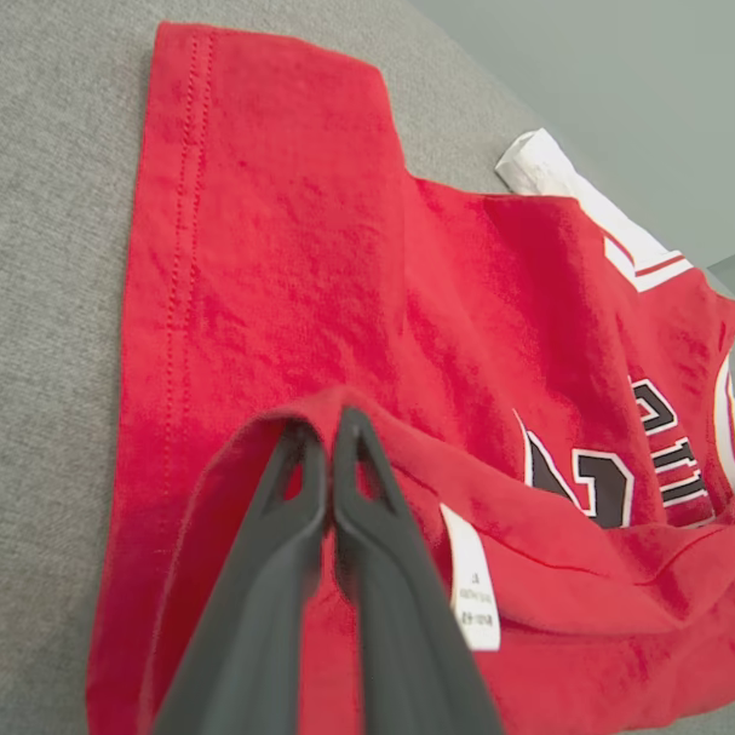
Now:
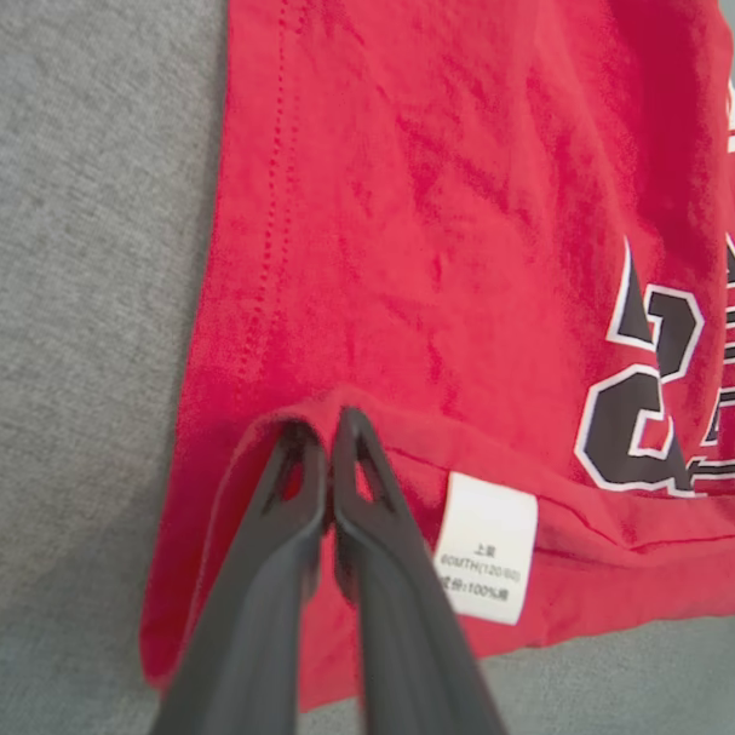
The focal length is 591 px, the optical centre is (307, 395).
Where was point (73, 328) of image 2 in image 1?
[6, 647]
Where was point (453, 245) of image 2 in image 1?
hidden
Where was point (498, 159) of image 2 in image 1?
[383, 399]
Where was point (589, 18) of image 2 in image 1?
[469, 230]
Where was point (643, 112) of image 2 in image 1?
[534, 299]
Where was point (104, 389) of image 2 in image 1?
[38, 692]
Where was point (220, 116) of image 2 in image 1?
[124, 432]
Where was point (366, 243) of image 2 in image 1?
hidden
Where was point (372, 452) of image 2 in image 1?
on the gripper
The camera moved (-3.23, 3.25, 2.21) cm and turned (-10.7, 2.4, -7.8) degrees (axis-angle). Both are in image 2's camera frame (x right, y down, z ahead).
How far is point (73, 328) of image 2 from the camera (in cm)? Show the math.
In image 1: (6, 647)
Lens distortion: small
With the camera's turn undone = (6, 647) rotated by (10.7, -2.4, 7.8) degrees = (-32, 487)
Disparity in y = 487 - 328 = 159 px
Pixels from centre = 487 - 395 = 92 px
Depth = (focal length * move down - pixels from centre * move ahead) / disparity = (591 * 3.25 - 92 * 2.21) / 159 = (1920.75 - 203.32) / 159 = 1717.43 / 159 = 10.8 cm
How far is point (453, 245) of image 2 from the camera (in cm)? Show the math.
In image 1: hidden, so can't triangulate
Depth by eye ≈ 15.3 cm
